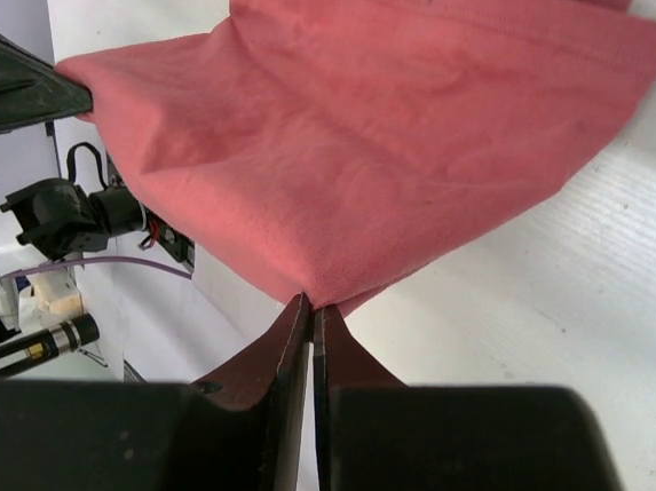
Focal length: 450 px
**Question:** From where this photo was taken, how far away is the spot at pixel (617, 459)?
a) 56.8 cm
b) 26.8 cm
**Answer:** b)

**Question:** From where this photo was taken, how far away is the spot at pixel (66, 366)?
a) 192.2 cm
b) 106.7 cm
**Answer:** b)

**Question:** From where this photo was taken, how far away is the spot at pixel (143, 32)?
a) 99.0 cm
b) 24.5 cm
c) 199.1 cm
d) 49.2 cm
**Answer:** d)

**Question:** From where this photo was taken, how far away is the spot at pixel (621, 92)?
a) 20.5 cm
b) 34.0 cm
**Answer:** a)

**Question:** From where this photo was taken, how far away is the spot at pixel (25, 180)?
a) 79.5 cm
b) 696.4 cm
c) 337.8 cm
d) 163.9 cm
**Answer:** a)

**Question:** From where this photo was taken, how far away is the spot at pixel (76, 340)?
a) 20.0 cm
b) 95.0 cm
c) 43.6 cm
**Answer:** b)

